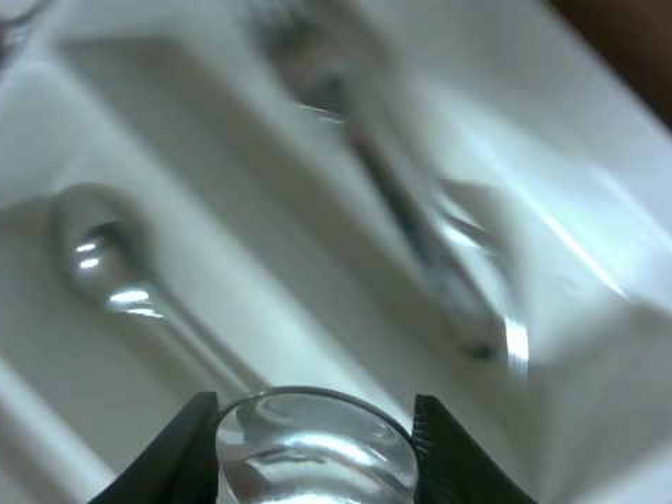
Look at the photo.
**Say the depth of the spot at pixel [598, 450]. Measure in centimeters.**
Somewhere near 16.7 cm.

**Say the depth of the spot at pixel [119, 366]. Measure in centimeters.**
Somewhere near 20.4 cm.

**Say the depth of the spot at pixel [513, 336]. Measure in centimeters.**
Somewhere near 19.3 cm.

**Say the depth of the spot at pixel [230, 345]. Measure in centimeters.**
Somewhere near 20.9 cm.

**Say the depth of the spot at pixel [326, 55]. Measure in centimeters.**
Somewhere near 18.0 cm.

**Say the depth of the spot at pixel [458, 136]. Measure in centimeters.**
Somewhere near 18.2 cm.

